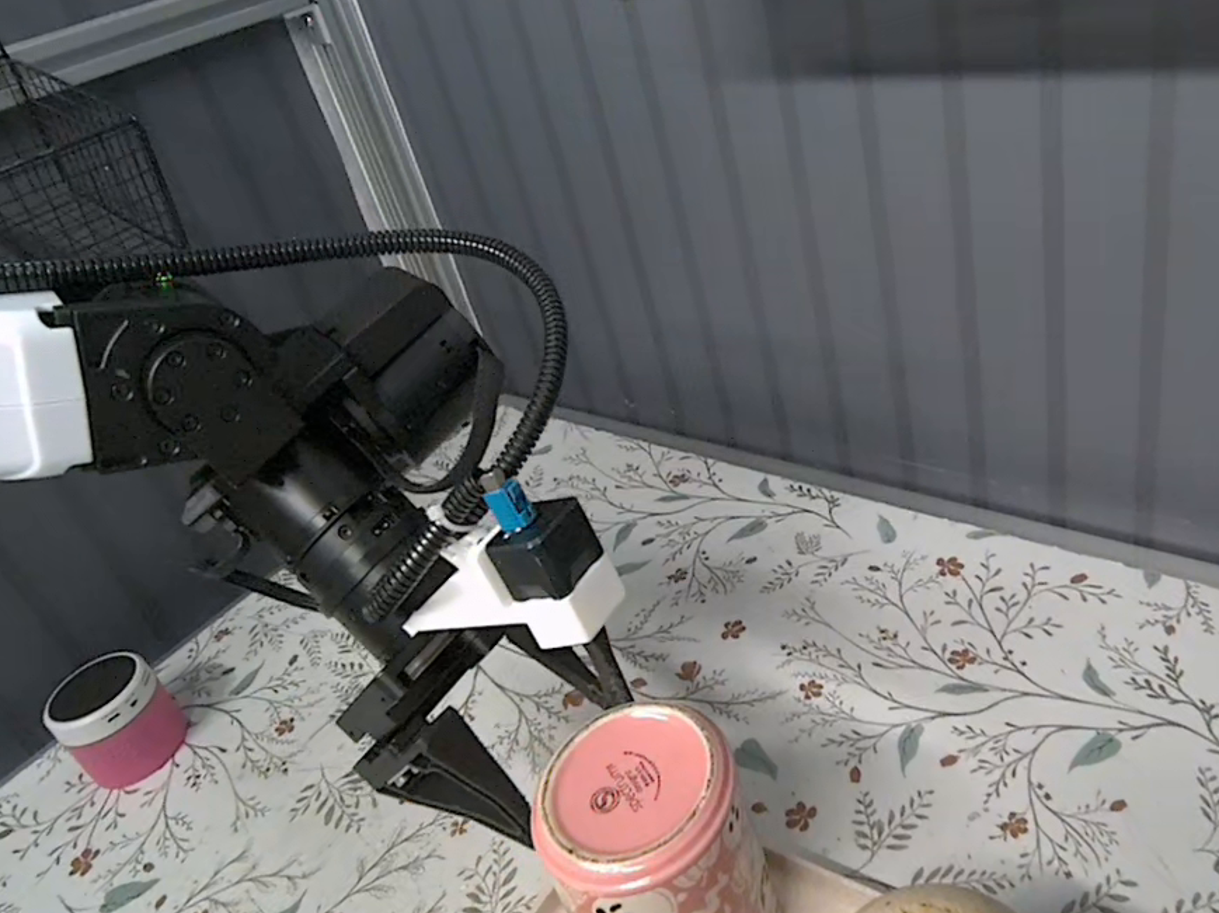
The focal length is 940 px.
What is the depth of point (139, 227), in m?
0.697
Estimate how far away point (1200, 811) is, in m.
0.448
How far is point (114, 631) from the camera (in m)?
0.744
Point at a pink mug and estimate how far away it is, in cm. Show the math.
Position in the image: (652, 864)
Edge pixels: (568, 906), (758, 842)
Size in the image = √((758 − 568)² + (906 − 842)²) = 200 px
Physical size ≈ 7.8 cm
Distance from the camera = focal length × physical size / size in the image = 940 × 7.8 / 200 = 36.7 cm
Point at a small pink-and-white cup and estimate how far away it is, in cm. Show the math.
Position in the image: (119, 724)
Edge pixels: (79, 666), (152, 776)
Size in the image = √((152 − 79)² + (776 − 666)²) = 132 px
Physical size ≈ 8.4 cm
Distance from the camera = focal length × physical size / size in the image = 940 × 8.4 / 132 = 59.8 cm
